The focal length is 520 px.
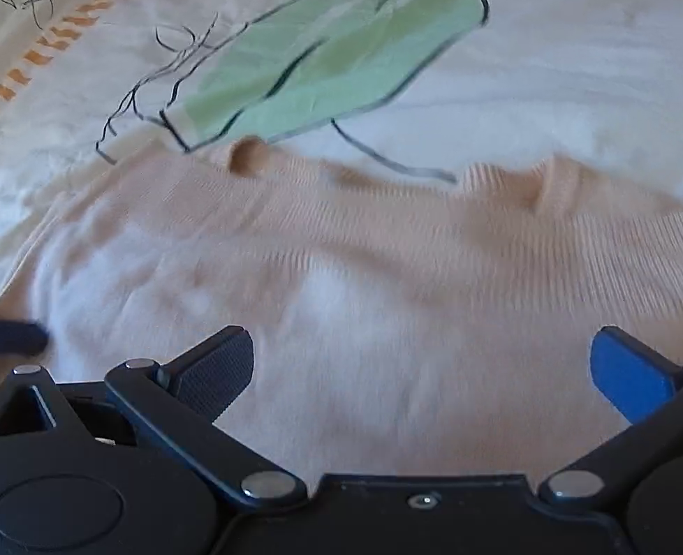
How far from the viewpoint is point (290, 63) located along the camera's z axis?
327 mm

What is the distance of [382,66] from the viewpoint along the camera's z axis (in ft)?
0.970

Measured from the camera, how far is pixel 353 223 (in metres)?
0.222

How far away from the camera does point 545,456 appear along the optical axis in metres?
0.142

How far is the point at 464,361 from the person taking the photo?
167mm

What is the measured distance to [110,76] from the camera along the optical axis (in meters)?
0.420

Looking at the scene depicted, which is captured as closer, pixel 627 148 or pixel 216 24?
pixel 627 148

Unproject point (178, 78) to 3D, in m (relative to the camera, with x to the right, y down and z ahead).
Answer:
(-0.136, -0.154, 0.384)

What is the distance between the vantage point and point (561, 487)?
5.5 centimetres

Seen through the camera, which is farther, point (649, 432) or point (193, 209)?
point (193, 209)

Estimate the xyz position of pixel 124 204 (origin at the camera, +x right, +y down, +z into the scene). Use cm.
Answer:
(-12.6, -3.8, 28.2)

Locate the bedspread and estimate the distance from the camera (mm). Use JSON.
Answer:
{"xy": [628, 33], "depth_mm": 260}

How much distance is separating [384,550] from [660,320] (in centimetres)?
14.4

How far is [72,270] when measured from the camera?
0.259 m

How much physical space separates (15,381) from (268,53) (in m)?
0.345

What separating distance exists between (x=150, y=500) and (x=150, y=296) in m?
0.187

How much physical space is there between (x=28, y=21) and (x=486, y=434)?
75.2 centimetres

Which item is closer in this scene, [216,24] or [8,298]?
[8,298]
